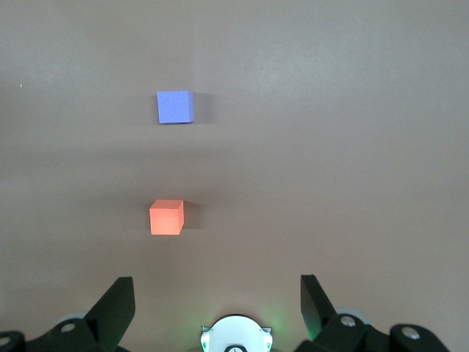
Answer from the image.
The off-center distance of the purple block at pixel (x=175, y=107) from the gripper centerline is 10 centimetres to the left.
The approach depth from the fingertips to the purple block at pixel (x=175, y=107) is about 40 centimetres.
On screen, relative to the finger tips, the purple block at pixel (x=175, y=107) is higher.
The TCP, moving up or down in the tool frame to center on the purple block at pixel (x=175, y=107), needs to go 15 centimetres up.
